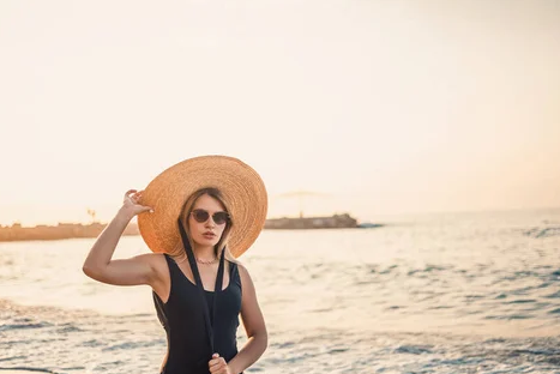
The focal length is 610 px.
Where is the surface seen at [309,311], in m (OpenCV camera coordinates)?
(0.70, 2.91, 14.27)

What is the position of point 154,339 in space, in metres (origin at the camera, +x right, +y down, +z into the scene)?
(-2.18, 2.65, 10.53)

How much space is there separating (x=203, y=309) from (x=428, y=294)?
1482 cm

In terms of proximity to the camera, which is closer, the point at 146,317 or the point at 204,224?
the point at 204,224

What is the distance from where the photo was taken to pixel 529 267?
22571mm

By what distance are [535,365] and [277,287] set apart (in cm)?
1151

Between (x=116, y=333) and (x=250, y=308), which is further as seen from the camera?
(x=116, y=333)

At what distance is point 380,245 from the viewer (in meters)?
48.8

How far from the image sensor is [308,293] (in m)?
17.8

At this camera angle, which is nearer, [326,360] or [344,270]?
[326,360]

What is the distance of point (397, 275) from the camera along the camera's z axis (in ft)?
75.1

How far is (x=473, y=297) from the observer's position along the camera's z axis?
16081 mm

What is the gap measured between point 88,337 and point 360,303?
720cm

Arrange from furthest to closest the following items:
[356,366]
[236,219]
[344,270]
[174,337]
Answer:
[344,270]
[356,366]
[236,219]
[174,337]

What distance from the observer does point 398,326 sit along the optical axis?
478 inches

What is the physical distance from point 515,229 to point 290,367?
5277 cm

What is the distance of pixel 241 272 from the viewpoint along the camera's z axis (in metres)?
3.35

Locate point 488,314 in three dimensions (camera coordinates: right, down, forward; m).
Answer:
(4.63, 2.84, 13.52)

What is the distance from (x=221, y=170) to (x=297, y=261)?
92.4 ft

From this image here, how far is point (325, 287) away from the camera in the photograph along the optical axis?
1946cm

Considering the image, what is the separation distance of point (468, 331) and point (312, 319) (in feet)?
10.6

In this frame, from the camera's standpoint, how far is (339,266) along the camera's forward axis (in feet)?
90.8

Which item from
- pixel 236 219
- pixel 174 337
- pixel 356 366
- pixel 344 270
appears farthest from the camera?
pixel 344 270
